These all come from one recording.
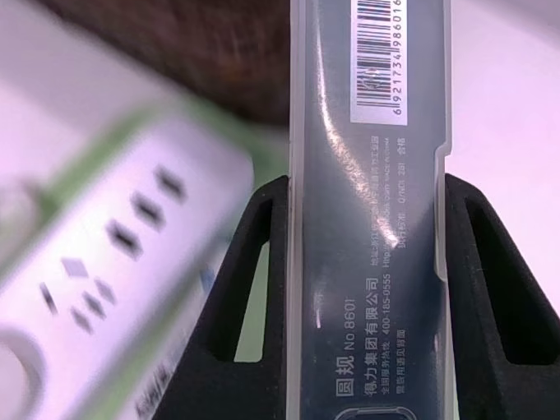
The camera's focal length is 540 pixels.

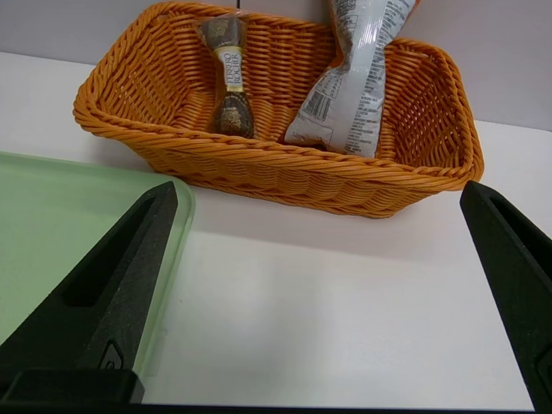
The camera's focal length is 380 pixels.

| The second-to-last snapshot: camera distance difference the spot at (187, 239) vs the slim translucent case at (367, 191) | 10 centimetres |
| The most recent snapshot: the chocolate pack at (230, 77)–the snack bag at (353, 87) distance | 11 centimetres |
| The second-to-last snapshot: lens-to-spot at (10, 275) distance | 22 centimetres |
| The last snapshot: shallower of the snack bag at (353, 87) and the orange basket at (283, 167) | the orange basket |
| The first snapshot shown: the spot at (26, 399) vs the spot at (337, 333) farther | the spot at (26, 399) |
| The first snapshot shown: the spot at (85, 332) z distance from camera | 20 centimetres |
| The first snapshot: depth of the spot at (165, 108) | 29 centimetres |
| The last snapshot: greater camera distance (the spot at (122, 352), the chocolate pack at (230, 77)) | the chocolate pack at (230, 77) |
